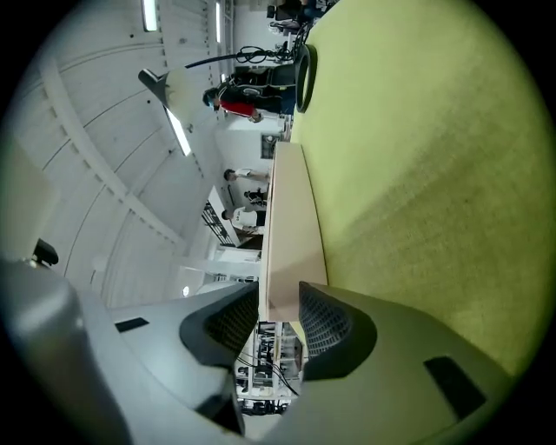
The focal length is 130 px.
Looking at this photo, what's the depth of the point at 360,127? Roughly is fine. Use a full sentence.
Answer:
The distance between the camera and the point at 360,127 comes out to 77 mm.
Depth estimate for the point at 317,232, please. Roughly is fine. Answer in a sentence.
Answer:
The point at 317,232 has a depth from the camera of 147 mm.
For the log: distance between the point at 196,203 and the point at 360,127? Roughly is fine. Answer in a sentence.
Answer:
The segment joining the point at 196,203 and the point at 360,127 has a length of 3911 mm.
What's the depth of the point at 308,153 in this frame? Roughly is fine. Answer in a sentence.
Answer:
As far as I can tell, the point at 308,153 is 210 mm from the camera.
